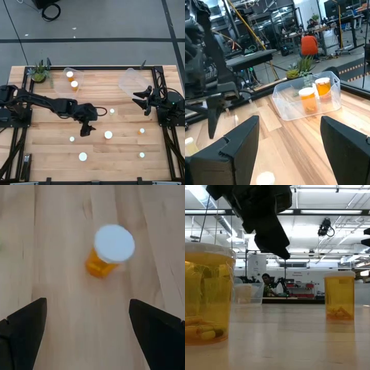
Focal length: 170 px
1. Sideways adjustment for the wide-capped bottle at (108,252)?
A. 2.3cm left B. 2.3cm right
B
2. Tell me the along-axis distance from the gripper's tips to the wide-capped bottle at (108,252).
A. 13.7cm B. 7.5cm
B
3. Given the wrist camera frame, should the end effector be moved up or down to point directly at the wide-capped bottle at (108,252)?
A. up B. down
A
